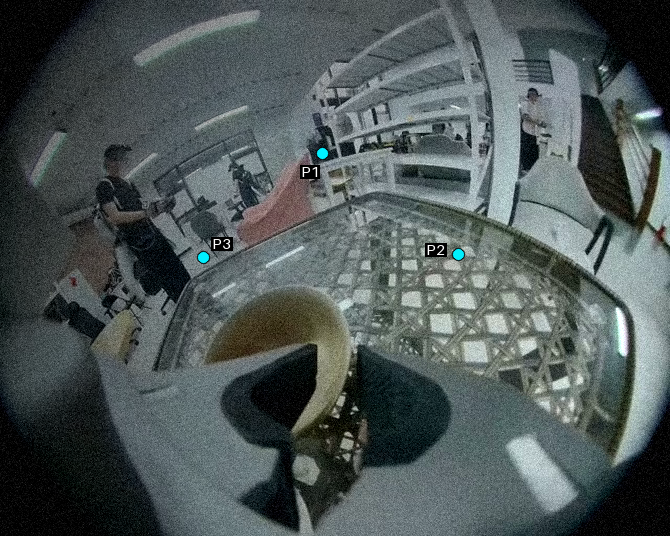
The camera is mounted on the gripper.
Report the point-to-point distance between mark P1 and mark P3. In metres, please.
4.680 m
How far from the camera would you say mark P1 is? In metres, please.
4.563 m
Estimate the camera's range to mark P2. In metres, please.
0.192 m
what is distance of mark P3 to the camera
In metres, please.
2.777 m
